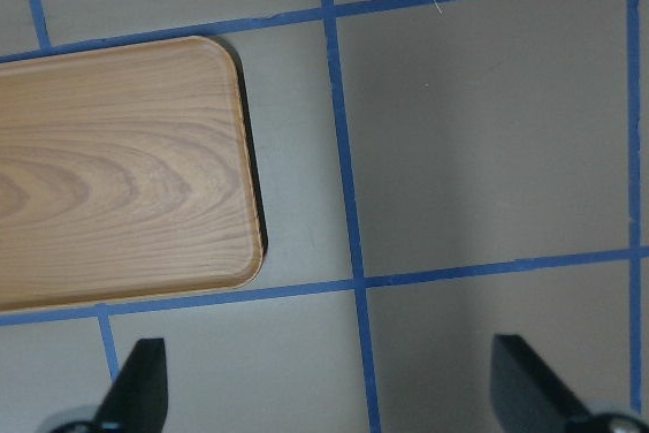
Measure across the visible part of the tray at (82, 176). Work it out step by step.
Real size ~ 22.4 cm
Edges: (64, 56), (99, 300)
Size in pixels = sqrt((99 - 64)**2 + (300 - 56)**2) = 246 px
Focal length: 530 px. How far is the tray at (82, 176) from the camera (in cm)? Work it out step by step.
Depth = focal length * real size / size in pixels = 530 * 22.4 / 246 = 48.3 cm
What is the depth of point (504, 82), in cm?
44.3
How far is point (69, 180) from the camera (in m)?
0.474
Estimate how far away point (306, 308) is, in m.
0.491
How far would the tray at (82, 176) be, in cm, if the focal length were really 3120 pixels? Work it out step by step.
Depth = focal length * real size / size in pixels = 3120 * 22.4 / 246 = 284.1 cm
